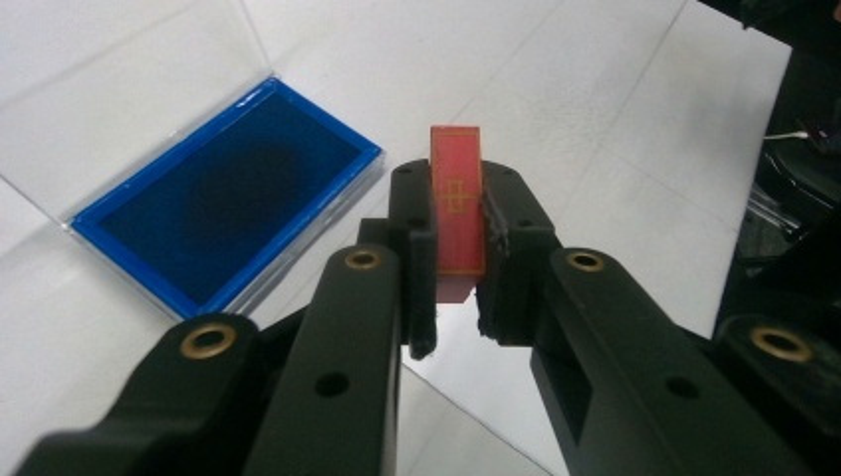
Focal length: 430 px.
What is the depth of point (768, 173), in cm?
71.6
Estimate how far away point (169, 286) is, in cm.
19.1
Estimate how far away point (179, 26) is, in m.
0.28
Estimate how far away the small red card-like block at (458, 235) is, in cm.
11.0
